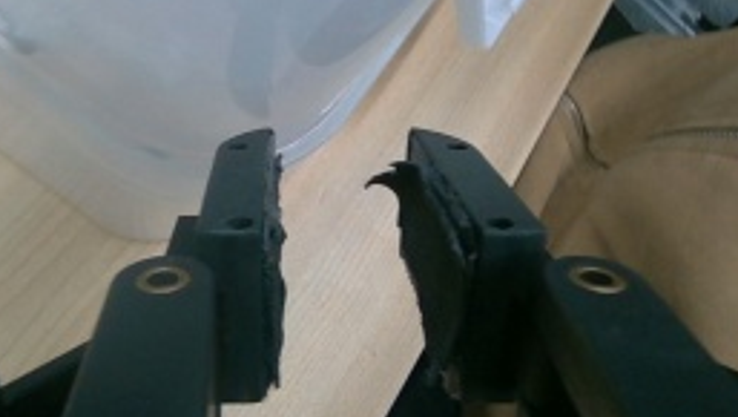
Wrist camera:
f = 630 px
Q1. Estimate how far from the lens the surface at (x=558, y=323) is. Use centimeters.
A1. Approximately 7.3 cm.

Q2. Next, the distance between the surface at (x=615, y=291) and the surface at (x=420, y=64). Use centimeters.
A2. Estimated: 21.9 cm.

Q3. Judging from the image, how far is the surface at (x=624, y=47) from the surface at (x=710, y=317), in centimeters?
A3. Roughly 18.5 cm.

